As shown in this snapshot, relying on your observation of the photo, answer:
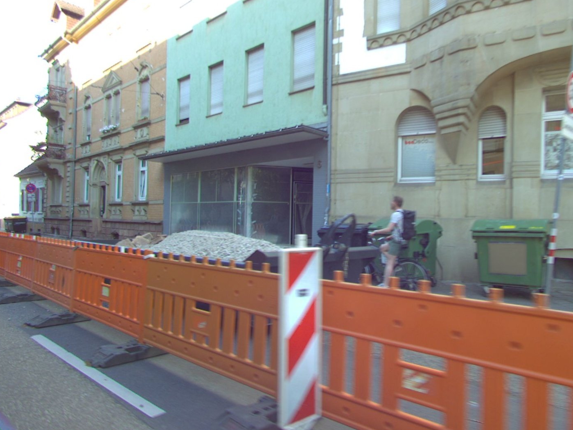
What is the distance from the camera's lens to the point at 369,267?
6338 millimetres

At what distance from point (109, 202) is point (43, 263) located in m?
15.3

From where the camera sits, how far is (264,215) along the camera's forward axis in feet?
44.5

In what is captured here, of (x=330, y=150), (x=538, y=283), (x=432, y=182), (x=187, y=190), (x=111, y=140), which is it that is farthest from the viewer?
(x=111, y=140)

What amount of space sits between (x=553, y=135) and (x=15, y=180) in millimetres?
39647

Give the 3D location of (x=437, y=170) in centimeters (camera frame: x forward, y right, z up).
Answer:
(965, 365, 104)

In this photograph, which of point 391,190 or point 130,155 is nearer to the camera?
point 391,190

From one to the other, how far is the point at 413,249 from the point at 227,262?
11.0 ft

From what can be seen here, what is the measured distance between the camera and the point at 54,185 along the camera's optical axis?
2767 centimetres

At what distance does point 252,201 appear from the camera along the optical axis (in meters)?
13.5

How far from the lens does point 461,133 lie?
844cm

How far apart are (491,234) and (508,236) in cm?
30

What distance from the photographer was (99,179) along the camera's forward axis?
76.8 feet

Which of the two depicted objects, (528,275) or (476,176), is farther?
(476,176)

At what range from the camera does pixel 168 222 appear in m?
17.1

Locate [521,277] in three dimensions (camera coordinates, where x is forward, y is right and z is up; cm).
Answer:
(700, 415, -108)

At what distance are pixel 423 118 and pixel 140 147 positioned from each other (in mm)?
13279

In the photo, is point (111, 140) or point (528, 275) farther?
point (111, 140)

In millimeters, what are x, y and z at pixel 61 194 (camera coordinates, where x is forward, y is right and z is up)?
(27736, -14757, 1336)

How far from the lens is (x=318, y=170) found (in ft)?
43.0

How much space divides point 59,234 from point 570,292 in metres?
27.5

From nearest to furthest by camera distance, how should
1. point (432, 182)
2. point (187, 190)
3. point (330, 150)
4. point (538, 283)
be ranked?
point (538, 283), point (432, 182), point (330, 150), point (187, 190)

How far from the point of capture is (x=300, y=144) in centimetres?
1148
